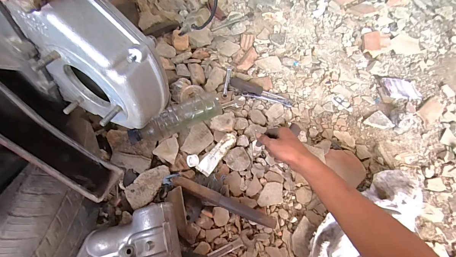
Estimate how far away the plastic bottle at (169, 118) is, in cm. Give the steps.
Edge pixels: (128, 138), (219, 100)
True size ≈ 24.4 cm
Size in pixels = √((219 - 128)² + (138 - 100)²) = 99 px
Focal length ≈ 230 px
Distance from the camera = focal length · true size / size in pixels = 230 · 24.4 / 99 = 56.7 cm
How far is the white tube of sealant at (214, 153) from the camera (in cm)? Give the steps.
Edge pixels: (234, 134), (201, 172)
True size ≈ 12.3 cm
Size in pixels = √((234 - 201)² + (172 - 134)²) = 50 px
Distance from the camera = focal length · true size / size in pixels = 230 · 12.3 / 50 = 56.6 cm
